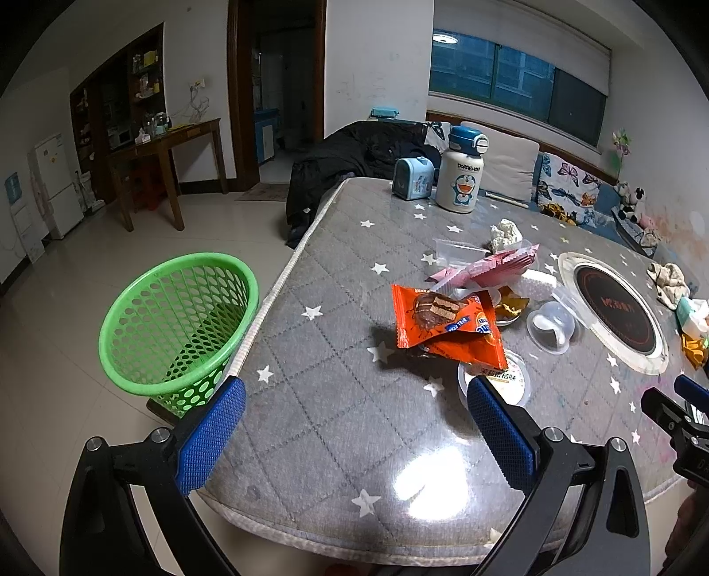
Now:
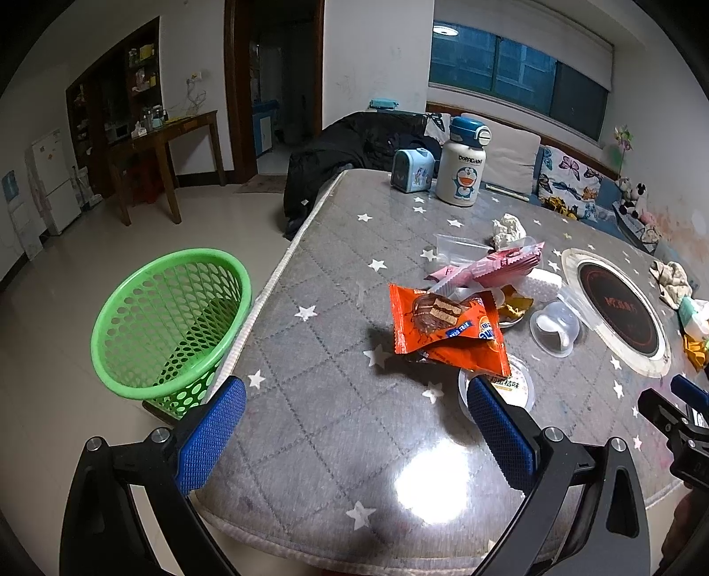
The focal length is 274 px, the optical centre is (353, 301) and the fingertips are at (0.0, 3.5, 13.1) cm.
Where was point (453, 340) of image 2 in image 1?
[452, 334]
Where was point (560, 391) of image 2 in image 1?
[557, 386]
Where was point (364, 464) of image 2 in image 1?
[368, 453]
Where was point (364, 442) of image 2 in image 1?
[369, 433]
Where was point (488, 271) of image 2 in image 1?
[484, 270]
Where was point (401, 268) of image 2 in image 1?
[402, 270]
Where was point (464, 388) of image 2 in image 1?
[463, 382]
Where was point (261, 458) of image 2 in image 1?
[269, 449]
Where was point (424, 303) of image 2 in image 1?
[424, 301]
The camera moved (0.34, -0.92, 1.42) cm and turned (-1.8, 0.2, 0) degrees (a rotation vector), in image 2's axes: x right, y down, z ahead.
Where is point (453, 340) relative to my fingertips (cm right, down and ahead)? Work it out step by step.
Match in image 1: (452, 334)
Lens distortion: small
Corrected for the turn = (452, 334) rotated by (1.8, -0.2, 0) degrees = (451, 325)
Parallax in y = 325 - 340 = -15 px
Pixels from centre = 325 - 301 = 24 px
Depth = (focal length * move down - pixels from centre * move ahead) / parallax = (274 * (-0.92) - 24 * 1.42) / (-15) = (-252.08 - 34.08) / (-15) = -286.16 / (-15) = 19.1 cm
Right of the camera ~ 7.4 cm
Down from the camera ~ 2.8 cm
From the fingertips = (right, down, depth) - fingertips = (7.4, 2.8, 19.1) - (0.0, 3.5, 13.1) = (7.4, -0.7, 6.0) cm
If I closed now, would that point be between the fingertips? no
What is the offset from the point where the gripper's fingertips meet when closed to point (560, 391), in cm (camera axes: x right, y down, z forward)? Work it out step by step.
Match in image 1: (557, 386)
Lens distortion: too large to triangulate
Depth by eye ~ 21.2 cm
Right of the camera ~ 21.4 cm
Down from the camera ~ 9.3 cm
From the fingertips = (right, down, depth) - fingertips = (21.4, 9.3, 21.2) - (0.0, 3.5, 13.1) = (21.4, 5.8, 8.1) cm
If I closed now, would that point be between the fingertips? no
